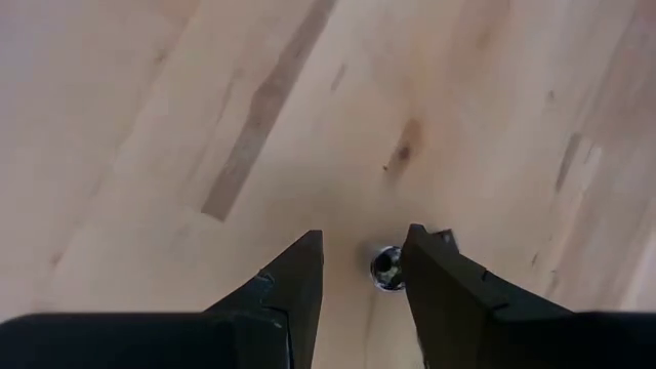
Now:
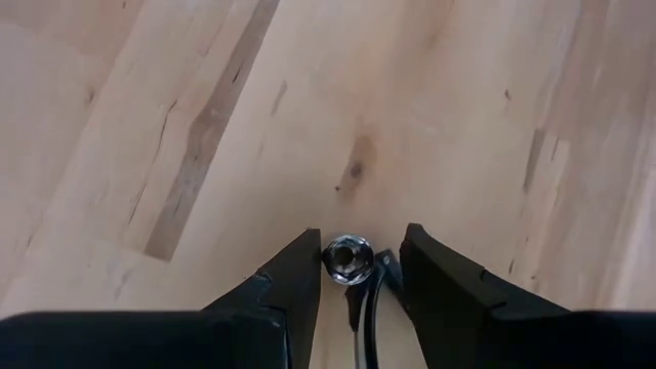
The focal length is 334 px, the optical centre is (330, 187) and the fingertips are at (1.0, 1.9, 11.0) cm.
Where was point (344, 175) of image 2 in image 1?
[393, 157]
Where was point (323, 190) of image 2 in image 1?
[371, 168]
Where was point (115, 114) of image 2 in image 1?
[183, 75]
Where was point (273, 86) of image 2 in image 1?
[334, 65]
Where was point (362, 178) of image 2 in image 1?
[408, 162]
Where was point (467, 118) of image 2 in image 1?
[510, 116]
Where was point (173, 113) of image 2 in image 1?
[238, 79]
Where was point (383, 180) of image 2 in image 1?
[428, 166]
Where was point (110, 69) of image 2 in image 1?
[182, 29]
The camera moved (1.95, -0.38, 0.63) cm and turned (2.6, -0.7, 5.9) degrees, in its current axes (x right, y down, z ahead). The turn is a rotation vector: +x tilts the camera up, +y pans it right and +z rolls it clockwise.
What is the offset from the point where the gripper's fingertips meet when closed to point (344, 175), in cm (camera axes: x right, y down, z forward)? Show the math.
Match in image 1: (393, 157)
Lens distortion: small
Without the rotation = (393, 157) rotated by (-2.6, 0.7, -5.9) degrees = (394, 166)
Disparity in x = 394 - 344 = 50 px
Pixels from centre = 394 - 330 = 64 px
Depth = (focal length · move right - pixels from centre · move ahead) / disparity = (334 · 1.95 - 64 · 0.63) / 50 = (651.3 - 40.32) / 50 = 610.98 / 50 = 12.2 cm
Right of the camera = (x - centre x) · depth / focal length = (344 - 330) · 12.2 / 334 = 0.5 cm
Down from the camera = (y - centre y) · depth / focal length = (175 - 187) · 12.2 / 334 = -0.4 cm
From the fingertips = (right, down, depth) - fingertips = (0.5, -0.4, 12.2) - (1.0, 1.9, 11.0) = (-0.5, -2.3, 1.2) cm
Between the fingers? no
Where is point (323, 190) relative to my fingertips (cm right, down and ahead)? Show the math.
Match in image 1: (371, 168)
Lens distortion: small
Without the rotation = (371, 168) rotated by (-2.6, 0.7, -5.9) degrees = (374, 179)
Disparity in x = 374 - 323 = 51 px
Pixels from centre = 374 - 330 = 44 px
Depth = (focal length · move right - pixels from centre · move ahead) / disparity = (334 · 1.95 - 44 · 0.63) / 51 = (651.3 - 27.72) / 51 = 623.58 / 51 = 12.2 cm
Right of the camera = (x - centre x) · depth / focal length = (323 - 330) · 12.2 / 334 = -0.3 cm
Down from the camera = (y - centre y) · depth / focal length = (190 - 187) · 12.2 / 334 = 0.1 cm
From the fingertips = (right, down, depth) - fingertips = (-0.3, 0.1, 12.2) - (1.0, 1.9, 11.0) = (-1.3, -1.8, 1.2) cm
Between the fingers? no
